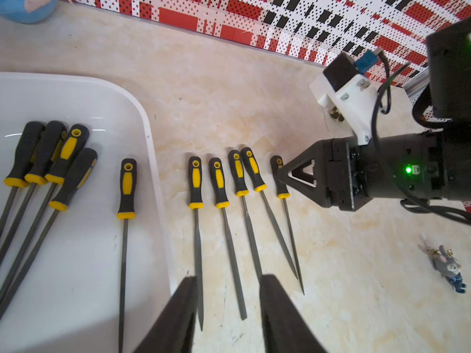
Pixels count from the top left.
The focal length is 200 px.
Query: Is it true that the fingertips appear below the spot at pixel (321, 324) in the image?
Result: No.
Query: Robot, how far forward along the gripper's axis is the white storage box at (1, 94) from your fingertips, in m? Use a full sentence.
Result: The remaining forward travel before the fingers are even with the white storage box at (1, 94) is 0.118 m.
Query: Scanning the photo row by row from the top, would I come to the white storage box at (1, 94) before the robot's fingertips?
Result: Yes.
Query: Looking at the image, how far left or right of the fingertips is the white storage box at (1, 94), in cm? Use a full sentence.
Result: The horizontal offset in the image from the tool tip to the white storage box at (1, 94) is 19.3 cm to the left.
